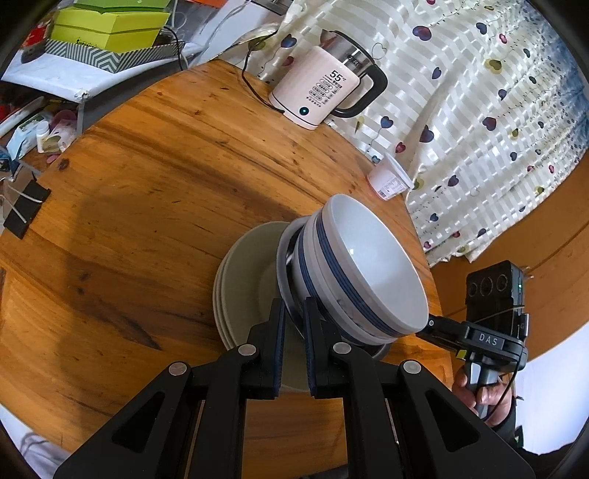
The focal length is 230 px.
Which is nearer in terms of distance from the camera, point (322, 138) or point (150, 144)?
point (150, 144)

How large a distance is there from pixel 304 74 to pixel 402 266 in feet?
1.423

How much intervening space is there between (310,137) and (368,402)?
0.503 meters

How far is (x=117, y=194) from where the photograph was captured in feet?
0.487

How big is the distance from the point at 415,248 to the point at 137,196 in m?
0.622

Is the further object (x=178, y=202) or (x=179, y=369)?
(x=178, y=202)

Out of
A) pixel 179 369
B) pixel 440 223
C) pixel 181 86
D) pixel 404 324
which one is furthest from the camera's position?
pixel 440 223

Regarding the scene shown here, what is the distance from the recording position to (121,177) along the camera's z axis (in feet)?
0.510

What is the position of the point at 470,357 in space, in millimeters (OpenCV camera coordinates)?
(188, 116, 162)

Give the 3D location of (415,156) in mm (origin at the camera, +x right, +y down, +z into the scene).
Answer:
(429, -316, 660)

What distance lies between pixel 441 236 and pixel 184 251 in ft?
3.934

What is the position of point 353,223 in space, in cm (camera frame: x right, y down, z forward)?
(5.0, -1.9, 17.9)

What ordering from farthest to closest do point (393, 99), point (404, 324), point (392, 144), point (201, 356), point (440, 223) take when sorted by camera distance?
point (440, 223), point (392, 144), point (393, 99), point (201, 356), point (404, 324)

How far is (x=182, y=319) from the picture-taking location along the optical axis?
0.474 feet

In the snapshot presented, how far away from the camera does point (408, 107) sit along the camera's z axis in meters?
0.584

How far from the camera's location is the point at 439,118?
53.7 centimetres

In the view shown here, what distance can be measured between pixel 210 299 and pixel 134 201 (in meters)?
0.108

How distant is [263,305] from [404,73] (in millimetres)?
766

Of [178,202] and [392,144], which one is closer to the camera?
[178,202]

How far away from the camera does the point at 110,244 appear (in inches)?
5.12

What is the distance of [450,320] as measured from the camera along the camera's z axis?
154mm

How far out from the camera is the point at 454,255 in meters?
0.979

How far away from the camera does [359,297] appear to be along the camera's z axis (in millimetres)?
117
